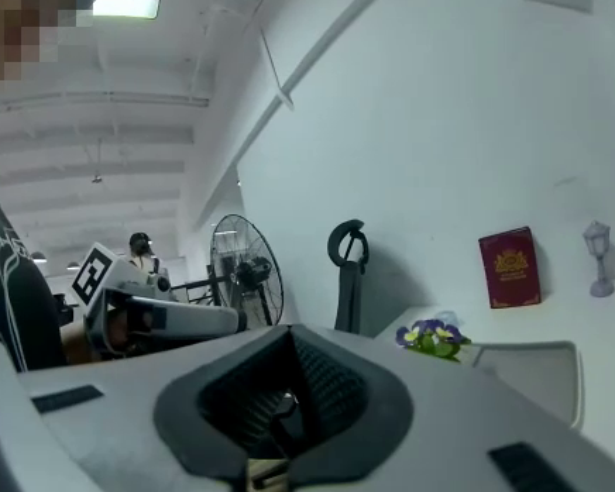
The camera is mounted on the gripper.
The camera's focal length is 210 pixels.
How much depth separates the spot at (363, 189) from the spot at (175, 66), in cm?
75 centimetres

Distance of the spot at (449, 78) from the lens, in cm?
51 centimetres

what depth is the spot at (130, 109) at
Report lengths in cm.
200 centimetres

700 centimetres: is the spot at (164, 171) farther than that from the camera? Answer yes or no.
no

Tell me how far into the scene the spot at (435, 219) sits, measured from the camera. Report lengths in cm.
69 centimetres

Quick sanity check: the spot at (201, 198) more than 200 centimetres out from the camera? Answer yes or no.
yes

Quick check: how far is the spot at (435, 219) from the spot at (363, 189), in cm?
33 centimetres

